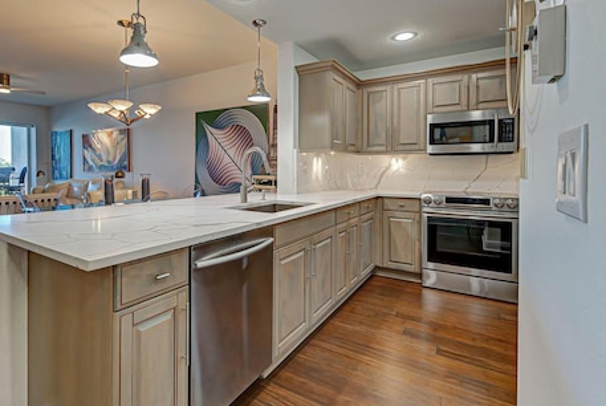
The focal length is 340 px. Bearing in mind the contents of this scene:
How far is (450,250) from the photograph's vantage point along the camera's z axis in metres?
3.39

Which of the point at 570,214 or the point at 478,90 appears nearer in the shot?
the point at 570,214

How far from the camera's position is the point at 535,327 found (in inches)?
42.0

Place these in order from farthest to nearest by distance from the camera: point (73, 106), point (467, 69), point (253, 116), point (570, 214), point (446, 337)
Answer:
point (73, 106) → point (253, 116) → point (467, 69) → point (446, 337) → point (570, 214)

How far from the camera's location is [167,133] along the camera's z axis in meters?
5.77

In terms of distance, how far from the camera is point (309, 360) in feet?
7.00

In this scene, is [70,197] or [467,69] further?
[70,197]

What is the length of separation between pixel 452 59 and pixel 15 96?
28.1ft

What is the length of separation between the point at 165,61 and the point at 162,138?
5.16 ft

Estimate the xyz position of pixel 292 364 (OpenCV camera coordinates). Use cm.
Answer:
(-9, 95, 208)

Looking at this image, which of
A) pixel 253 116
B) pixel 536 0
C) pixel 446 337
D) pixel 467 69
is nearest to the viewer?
pixel 536 0

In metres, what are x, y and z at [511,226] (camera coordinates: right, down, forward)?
(1.69, 0.18, 3.13)

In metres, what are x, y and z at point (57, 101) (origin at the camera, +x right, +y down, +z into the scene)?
(-5.79, -2.39, 7.09)

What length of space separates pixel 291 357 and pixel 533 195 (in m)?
1.61

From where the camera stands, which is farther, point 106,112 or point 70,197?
point 70,197

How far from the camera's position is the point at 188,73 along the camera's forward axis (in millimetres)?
5341

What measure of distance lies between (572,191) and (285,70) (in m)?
3.11

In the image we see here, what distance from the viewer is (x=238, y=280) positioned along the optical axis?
155 cm

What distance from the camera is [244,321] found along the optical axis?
63.4 inches

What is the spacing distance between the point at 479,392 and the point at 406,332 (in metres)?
0.63

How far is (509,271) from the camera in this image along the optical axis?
319 centimetres

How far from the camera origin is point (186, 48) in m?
4.18

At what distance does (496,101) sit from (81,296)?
3.79m
